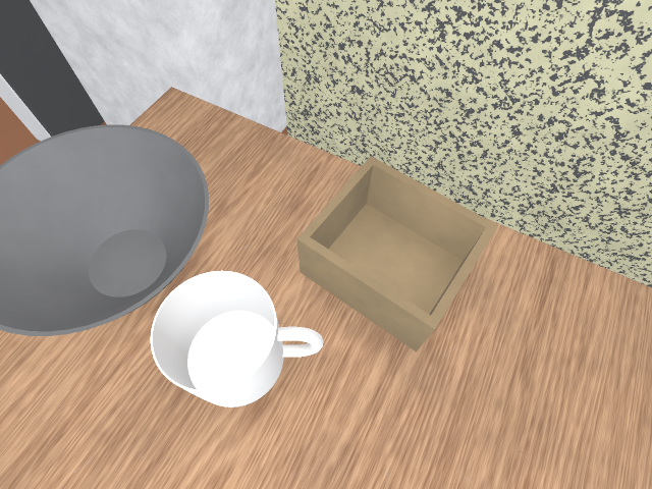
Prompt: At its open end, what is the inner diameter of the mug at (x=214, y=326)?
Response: roughly 8.4 cm

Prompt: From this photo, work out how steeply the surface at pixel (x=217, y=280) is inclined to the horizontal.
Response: roughly 90°

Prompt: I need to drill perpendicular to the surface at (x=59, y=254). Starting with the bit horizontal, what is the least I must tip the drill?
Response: roughly 37°

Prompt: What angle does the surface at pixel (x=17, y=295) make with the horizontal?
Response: roughly 56°

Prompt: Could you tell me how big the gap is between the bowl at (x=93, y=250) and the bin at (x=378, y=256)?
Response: roughly 7.4 cm

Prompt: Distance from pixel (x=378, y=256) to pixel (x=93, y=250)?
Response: roughly 28.4 cm

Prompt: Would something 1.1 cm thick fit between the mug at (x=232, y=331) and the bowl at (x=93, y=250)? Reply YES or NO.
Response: NO

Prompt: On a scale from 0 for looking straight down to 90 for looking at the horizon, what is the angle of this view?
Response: roughly 29°

